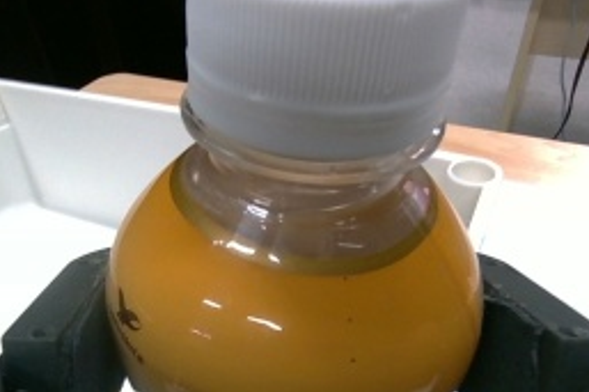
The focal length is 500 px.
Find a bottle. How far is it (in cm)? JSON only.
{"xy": [294, 294], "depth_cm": 6.4}
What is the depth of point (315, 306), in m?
0.064
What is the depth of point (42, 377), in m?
0.070
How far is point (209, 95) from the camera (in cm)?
6.1
